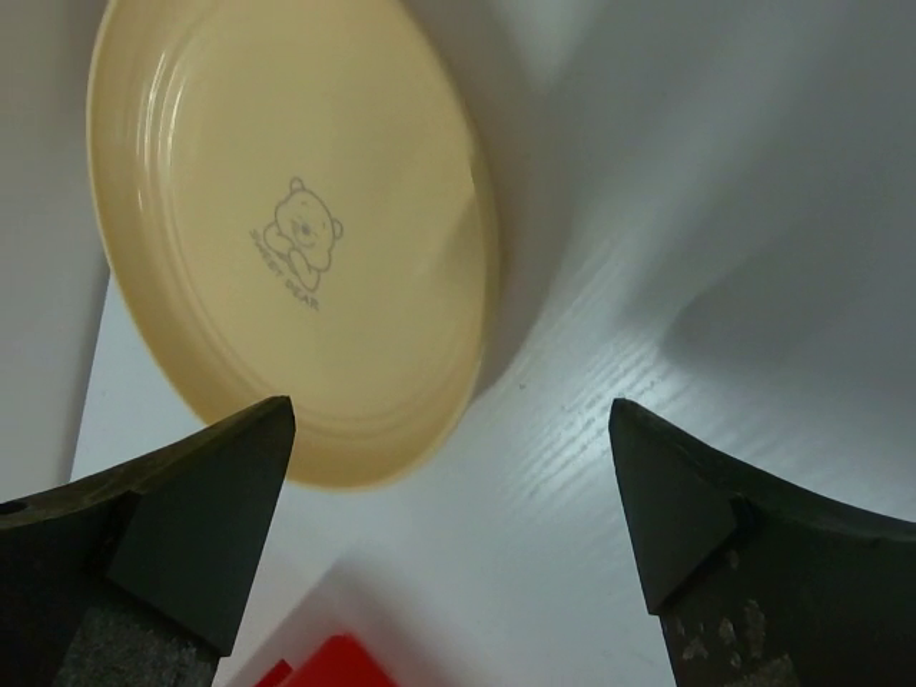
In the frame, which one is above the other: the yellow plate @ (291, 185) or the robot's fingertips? the yellow plate @ (291, 185)
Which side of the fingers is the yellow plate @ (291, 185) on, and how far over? left 65 mm
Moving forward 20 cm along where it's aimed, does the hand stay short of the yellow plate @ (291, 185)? nope
